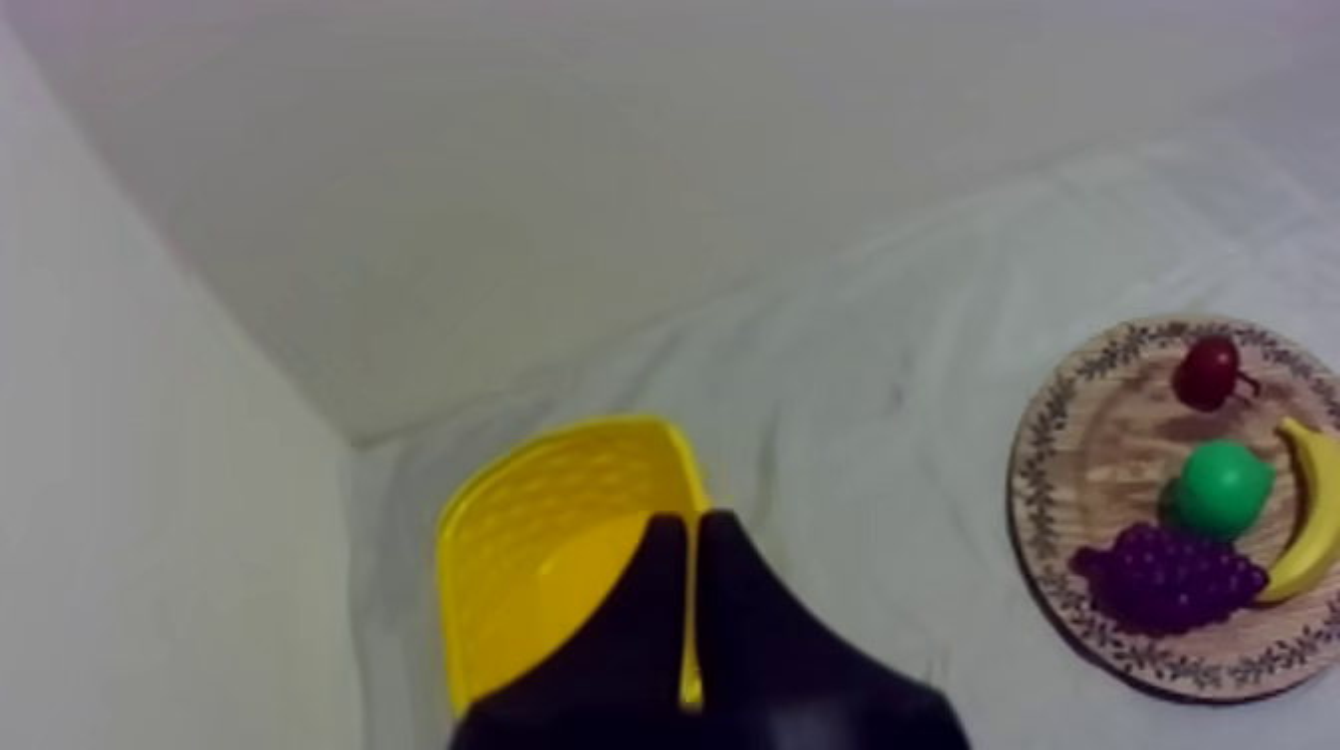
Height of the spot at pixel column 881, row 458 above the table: 0 millimeters
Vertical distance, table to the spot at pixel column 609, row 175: 169 millimeters
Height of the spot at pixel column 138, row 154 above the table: 398 millimeters
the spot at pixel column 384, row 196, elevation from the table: 244 millimeters
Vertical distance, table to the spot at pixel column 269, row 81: 385 millimeters
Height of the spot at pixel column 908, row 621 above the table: 0 millimeters
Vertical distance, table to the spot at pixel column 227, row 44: 431 millimeters
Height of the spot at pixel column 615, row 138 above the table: 200 millimeters
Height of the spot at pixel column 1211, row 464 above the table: 61 millimeters
